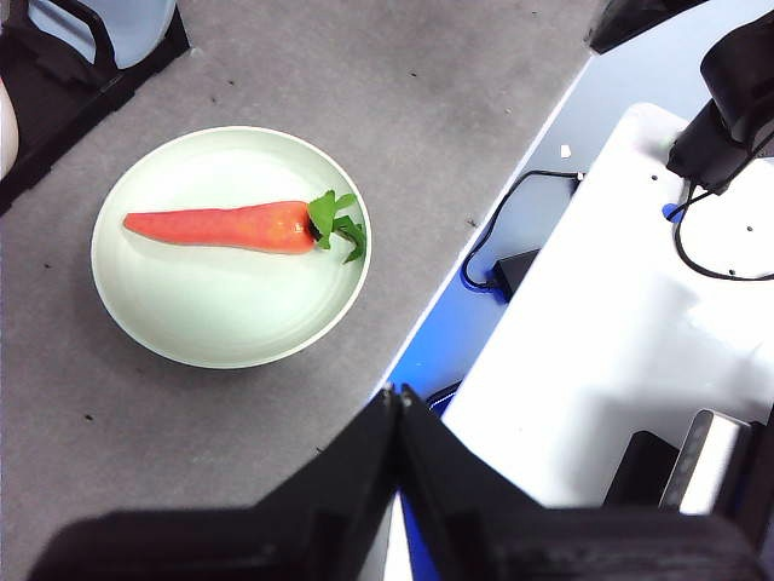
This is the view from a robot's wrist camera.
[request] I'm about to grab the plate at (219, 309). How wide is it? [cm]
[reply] 19.9 cm
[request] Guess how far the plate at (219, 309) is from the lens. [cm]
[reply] 40.9 cm
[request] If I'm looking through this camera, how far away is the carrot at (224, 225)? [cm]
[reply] 40.3 cm
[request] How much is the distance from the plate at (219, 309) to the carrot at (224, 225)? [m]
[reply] 0.062 m
